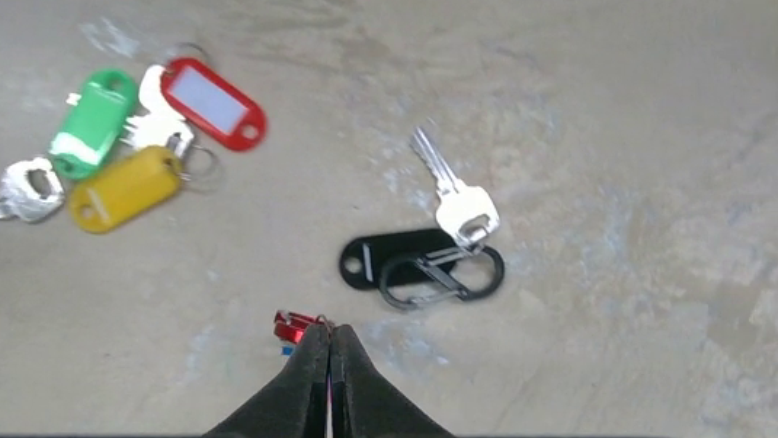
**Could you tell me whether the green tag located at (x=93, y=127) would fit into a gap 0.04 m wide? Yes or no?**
yes

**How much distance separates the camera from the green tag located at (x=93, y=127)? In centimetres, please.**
23.0 cm

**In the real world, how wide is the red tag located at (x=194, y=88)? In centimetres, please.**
2.2 cm

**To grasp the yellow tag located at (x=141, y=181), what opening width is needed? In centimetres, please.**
2.2 cm

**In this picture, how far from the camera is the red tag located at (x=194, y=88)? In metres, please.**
0.233 m

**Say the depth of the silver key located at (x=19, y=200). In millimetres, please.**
231 mm

